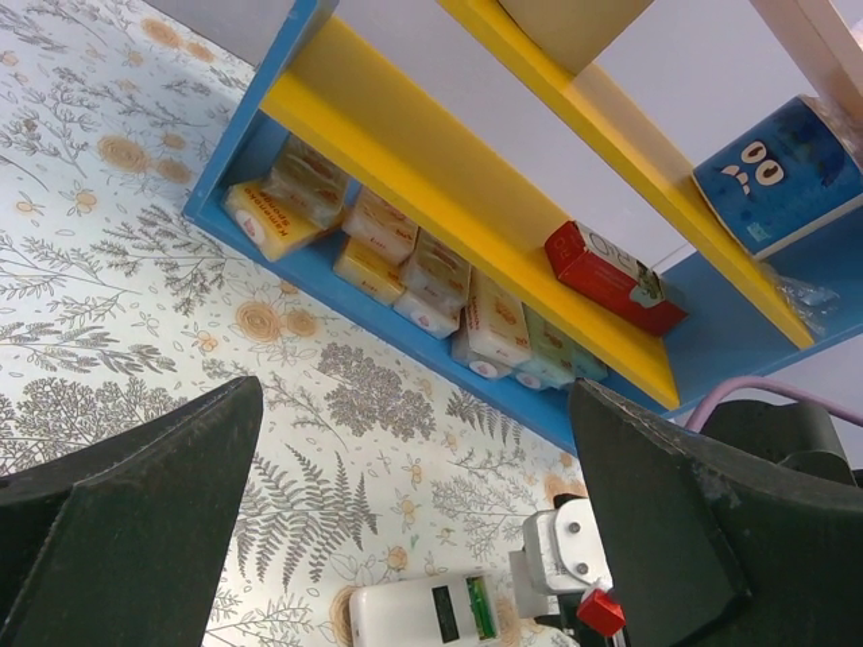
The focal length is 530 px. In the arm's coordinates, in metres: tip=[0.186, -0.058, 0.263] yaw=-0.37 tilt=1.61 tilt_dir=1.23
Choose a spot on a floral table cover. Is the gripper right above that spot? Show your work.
Floral table cover: pixel (391, 477)
Spot straight below the gripper: (135, 590)
Error right in the picture ≈ 0.166 m
Error up in the picture ≈ 0.119 m
Picture right, in the arm's axes = (cos(yaw), sin(yaw)) = (cos(-0.37), sin(-0.37)) = (0.932, -0.362)
Picture up, in the arm's axes = (-sin(yaw), cos(yaw)) = (0.362, 0.932)
Move = error right * picture right + error up * picture up = 0.166 * (0.932, -0.362) + 0.119 * (0.362, 0.932) = (0.198, 0.051) m
Target = tip + move = (0.186, -0.058) + (0.198, 0.051) = (0.384, -0.007) m
Distance to move = sqrt(0.198^2 + 0.051^2) = 0.204 m
Lined up (within 0.02 m)? 0.204 >= 0.02, so no
